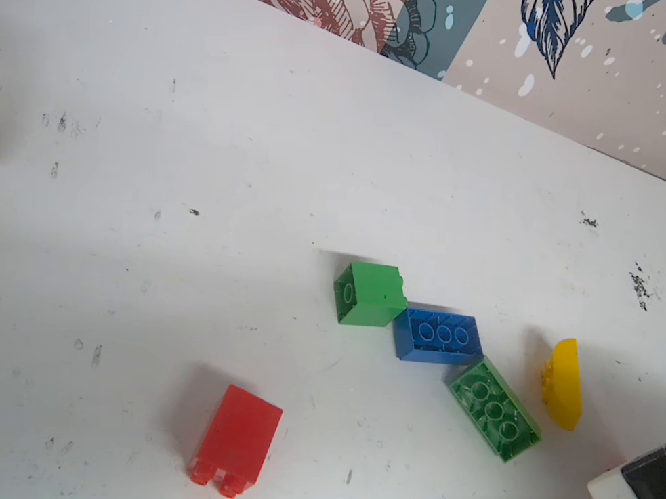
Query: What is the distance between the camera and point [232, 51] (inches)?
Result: 16.6 in.
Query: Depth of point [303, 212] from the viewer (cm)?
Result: 36.1 cm.
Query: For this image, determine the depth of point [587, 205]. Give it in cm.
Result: 56.0 cm.
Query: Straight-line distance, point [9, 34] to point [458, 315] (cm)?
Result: 36.4 cm.
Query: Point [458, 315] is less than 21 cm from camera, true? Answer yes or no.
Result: No.
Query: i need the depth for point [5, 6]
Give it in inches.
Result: 13.5 in.
